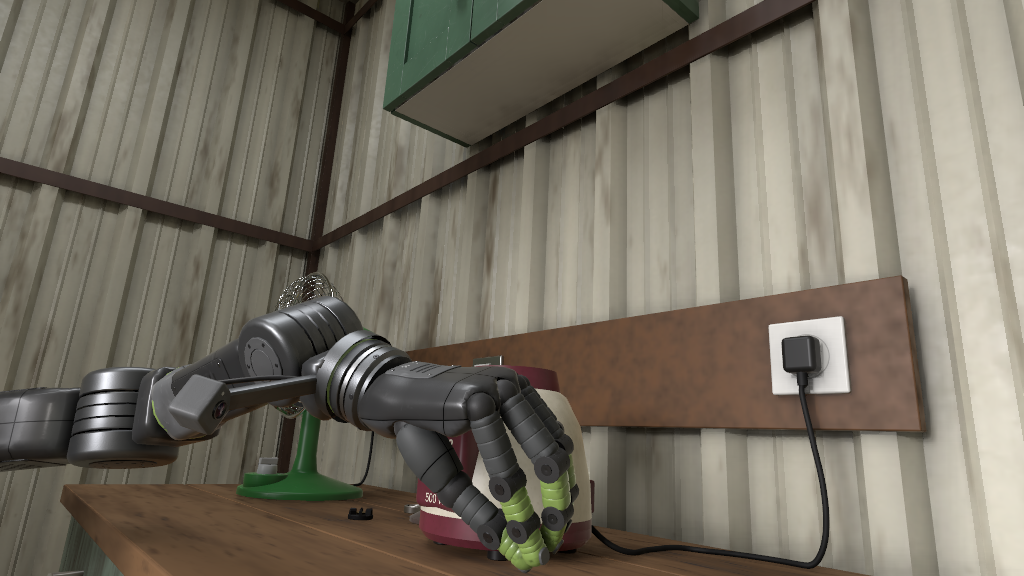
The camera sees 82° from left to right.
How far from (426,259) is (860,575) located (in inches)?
41.24

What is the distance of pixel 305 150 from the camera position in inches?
79.83

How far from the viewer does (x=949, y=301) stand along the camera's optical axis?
60.9 centimetres

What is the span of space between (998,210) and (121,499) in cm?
115.6

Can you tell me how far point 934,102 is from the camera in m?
0.661

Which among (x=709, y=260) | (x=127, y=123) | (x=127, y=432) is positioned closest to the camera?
(x=127, y=432)

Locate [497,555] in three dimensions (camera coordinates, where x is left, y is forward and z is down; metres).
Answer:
(0.014, 0.554, 0.252)

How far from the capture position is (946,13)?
0.671m

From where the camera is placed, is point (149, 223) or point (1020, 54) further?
point (149, 223)

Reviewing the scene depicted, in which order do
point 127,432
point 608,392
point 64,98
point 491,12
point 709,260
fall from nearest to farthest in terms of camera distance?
1. point 127,432
2. point 709,260
3. point 608,392
4. point 491,12
5. point 64,98

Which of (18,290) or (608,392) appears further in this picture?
(18,290)

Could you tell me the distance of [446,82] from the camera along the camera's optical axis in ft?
3.635

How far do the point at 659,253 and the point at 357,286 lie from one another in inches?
40.34

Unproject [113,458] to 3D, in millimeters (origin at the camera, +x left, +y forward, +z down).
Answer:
(379, 558, 162)

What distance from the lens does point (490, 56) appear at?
40.42 inches

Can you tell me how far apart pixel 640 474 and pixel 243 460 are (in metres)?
1.335

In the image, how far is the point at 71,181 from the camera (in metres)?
1.546

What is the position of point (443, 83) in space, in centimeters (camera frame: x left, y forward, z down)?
(13.0, 111.2, -38.8)

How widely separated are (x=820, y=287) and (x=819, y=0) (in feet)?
1.247

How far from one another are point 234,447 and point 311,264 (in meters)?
0.609

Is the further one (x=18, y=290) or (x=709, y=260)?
(x=18, y=290)

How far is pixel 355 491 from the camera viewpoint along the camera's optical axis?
1012mm

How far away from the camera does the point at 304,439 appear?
1039mm
